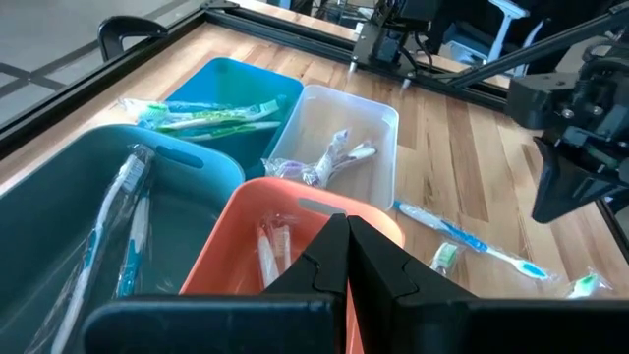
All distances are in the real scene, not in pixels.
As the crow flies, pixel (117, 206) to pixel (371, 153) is 290 millimetres.
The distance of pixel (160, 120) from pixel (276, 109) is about 162 millimetres.
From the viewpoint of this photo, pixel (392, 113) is 413 millimetres away.
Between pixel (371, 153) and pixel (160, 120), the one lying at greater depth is pixel (371, 153).
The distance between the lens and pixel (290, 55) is 606 millimetres.
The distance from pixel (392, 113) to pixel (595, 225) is 328 millimetres.
